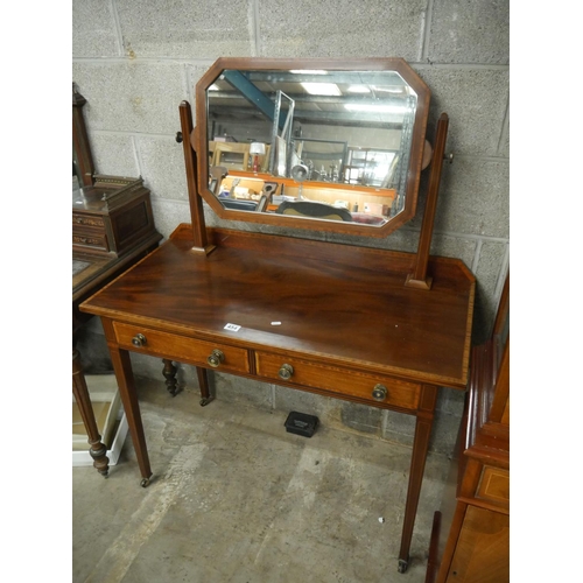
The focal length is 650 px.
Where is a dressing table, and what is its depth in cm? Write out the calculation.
Position in the image: (304, 279)
Endpoints: (308, 62), (399, 569)
Size in the image = √((399 − 308)² + (569 − 62)²) = 515 px
True size ≈ 138.2 cm
Distance from the camera = focal length × true size / size in the image = 650 × 138.2 / 515 = 174.4 cm
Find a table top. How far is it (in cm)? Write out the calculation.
Position in the image: (304, 302)
Endpoints: (84, 302), (469, 323)
Size in the image = √((469 − 84)² + (323 − 302)²) = 386 px
True size ≈ 103.2 cm
Distance from the camera = focal length × true size / size in the image = 650 × 103.2 / 386 = 173.8 cm
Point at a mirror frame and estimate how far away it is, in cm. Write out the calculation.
Position in the image: (314, 64)
Endpoints: (192, 130), (421, 148)
Size in the image = √((421 − 192)² + (148 − 130)²) = 230 px
True size ≈ 62.4 cm
Distance from the camera = focal length × true size / size in the image = 650 × 62.4 / 230 = 176.3 cm
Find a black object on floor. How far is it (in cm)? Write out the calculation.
Position in the image: (301, 423)
Endpoints: (286, 421), (317, 426)
Size in the image = √((317 − 286)² + (426 − 421)²) = 31 px
True size ≈ 11.3 cm
Distance from the camera = focal length × true size / size in the image = 650 × 11.3 / 31 = 236.9 cm
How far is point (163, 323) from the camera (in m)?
1.68
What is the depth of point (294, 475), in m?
2.16
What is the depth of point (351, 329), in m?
1.63
